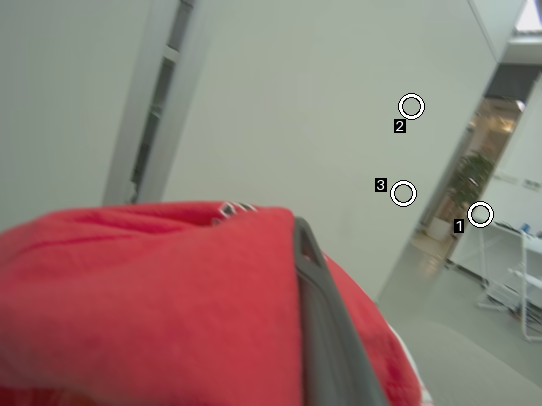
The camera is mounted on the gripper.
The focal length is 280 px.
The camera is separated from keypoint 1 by 11 ft.
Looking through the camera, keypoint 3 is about 3 ft away.
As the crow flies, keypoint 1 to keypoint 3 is 11 ft.
